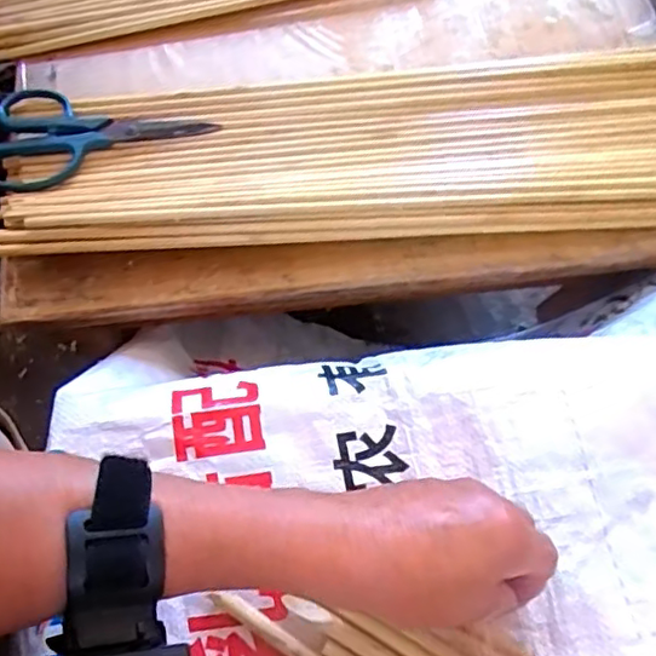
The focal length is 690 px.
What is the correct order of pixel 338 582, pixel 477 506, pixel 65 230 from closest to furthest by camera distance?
pixel 338 582 < pixel 477 506 < pixel 65 230

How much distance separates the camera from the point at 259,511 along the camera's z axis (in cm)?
28.1

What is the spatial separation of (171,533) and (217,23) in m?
0.473

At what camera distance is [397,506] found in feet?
1.005

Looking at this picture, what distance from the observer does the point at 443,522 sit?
30.6cm

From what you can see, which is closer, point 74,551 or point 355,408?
point 74,551

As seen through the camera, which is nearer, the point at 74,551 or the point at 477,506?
the point at 74,551

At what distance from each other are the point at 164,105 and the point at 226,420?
0.271 meters

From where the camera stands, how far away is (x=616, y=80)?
0.548m

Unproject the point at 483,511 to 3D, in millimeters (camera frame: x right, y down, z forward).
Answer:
(64, 78, 315)

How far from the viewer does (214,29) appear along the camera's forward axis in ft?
1.918

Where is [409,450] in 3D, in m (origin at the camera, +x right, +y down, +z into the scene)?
(0.043, 0.068, 0.403)

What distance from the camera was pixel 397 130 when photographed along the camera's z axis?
53.0cm

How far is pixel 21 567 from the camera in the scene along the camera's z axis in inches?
9.45

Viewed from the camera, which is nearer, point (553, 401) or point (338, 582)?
point (338, 582)

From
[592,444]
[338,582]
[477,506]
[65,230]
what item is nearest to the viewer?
[338,582]

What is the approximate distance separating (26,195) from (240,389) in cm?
23.3

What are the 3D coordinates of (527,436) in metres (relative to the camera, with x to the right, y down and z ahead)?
(0.107, 0.059, 0.406)

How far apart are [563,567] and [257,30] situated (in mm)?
465

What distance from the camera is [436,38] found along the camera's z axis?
0.592 meters

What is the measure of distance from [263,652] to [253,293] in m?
0.236

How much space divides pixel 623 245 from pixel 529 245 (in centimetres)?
6.6

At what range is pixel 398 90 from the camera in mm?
544
